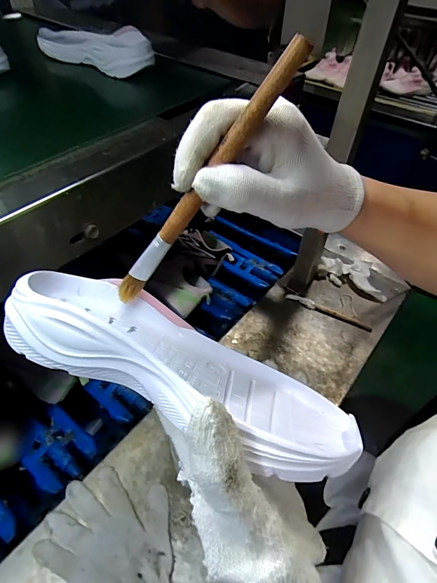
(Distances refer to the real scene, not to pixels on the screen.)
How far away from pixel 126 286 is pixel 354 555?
0.249 meters

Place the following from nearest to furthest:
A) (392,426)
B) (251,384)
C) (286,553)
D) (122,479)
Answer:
1. (286,553)
2. (251,384)
3. (122,479)
4. (392,426)

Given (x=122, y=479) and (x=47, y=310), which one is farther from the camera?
(x=122, y=479)

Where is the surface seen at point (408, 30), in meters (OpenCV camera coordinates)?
(0.984, -1.354, 1.820)

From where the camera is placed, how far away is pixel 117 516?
472mm

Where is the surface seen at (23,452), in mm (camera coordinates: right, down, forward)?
(-311, 257, 561)

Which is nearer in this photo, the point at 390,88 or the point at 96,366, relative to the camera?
the point at 96,366

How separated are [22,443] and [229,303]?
0.463 metres

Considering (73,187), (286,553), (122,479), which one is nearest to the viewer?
(286,553)

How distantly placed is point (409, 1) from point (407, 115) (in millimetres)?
680

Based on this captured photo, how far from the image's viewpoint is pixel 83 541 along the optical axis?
1.482 ft

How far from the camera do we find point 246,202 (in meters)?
0.188

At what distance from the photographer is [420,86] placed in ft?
5.945

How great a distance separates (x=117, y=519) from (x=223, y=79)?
25.48 inches

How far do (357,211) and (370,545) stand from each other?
0.735 feet

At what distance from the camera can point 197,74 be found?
1.843 ft

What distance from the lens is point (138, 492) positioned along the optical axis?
495 millimetres

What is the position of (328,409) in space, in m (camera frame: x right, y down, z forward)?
(0.076, 0.081, 0.243)

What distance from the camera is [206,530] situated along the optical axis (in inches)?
7.49

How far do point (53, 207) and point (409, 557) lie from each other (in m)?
0.373

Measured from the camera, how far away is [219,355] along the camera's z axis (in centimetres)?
26.7

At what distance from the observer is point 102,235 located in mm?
386
